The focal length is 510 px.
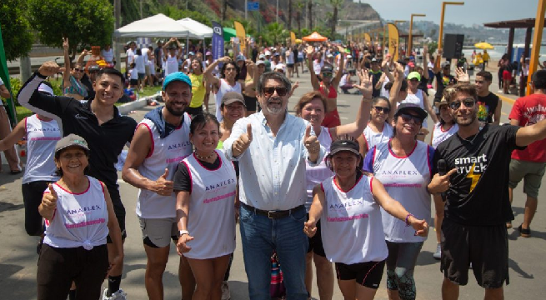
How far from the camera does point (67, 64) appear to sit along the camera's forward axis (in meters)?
5.55

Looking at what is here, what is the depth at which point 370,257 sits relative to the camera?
354cm

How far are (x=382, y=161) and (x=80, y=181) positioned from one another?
223 cm

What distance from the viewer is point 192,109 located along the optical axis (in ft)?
33.6

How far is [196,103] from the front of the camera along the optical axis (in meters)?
10.2

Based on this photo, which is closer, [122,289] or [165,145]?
[165,145]

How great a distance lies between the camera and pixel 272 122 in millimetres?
3533

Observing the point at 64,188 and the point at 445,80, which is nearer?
the point at 64,188

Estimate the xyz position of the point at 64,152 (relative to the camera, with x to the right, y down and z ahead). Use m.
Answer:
(-1.39, 0.01, 3.39)

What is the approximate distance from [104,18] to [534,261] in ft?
45.0

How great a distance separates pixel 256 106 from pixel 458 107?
747 centimetres

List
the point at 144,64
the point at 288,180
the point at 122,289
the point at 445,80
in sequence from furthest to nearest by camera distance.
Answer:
the point at 144,64
the point at 445,80
the point at 122,289
the point at 288,180

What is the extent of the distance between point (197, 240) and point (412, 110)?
1896 mm

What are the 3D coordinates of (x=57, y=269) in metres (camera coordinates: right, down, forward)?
(-1.41, 0.78, 3.31)

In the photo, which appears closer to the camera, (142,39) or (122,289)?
(122,289)

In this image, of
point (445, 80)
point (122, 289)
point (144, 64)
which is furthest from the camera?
point (144, 64)

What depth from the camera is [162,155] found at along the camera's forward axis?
388cm

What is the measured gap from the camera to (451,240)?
387cm

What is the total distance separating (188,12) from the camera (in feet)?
144

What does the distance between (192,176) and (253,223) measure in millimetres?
554

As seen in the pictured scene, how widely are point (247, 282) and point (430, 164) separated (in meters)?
2.16

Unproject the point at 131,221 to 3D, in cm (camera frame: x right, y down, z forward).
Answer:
(-184, 93, 660)

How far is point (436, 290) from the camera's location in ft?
16.0
